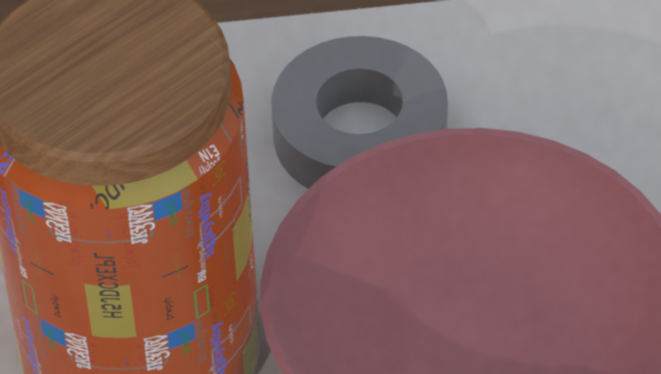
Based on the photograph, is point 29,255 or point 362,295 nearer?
point 29,255

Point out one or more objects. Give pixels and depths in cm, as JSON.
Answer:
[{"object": "jar", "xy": [125, 190], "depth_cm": 82.5}]

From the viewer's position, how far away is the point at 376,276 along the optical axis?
0.965 m

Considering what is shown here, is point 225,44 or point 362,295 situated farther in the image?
point 362,295

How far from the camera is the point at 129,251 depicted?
84.2 cm

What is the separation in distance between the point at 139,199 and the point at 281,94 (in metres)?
0.187

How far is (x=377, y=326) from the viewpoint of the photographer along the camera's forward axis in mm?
954

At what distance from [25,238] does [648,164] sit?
0.263m

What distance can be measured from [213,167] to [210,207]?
0.057 feet

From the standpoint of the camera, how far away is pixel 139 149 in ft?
2.670

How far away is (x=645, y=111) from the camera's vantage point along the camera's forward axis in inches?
40.17

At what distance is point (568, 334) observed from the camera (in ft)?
3.117

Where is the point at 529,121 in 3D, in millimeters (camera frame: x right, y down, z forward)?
(75, -24, 1018)

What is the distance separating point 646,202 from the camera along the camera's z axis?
0.947 meters

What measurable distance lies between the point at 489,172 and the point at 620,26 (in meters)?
0.108

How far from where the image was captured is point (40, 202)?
2.722ft

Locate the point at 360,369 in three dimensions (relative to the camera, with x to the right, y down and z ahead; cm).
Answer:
(1.0, 6.3, 94.2)
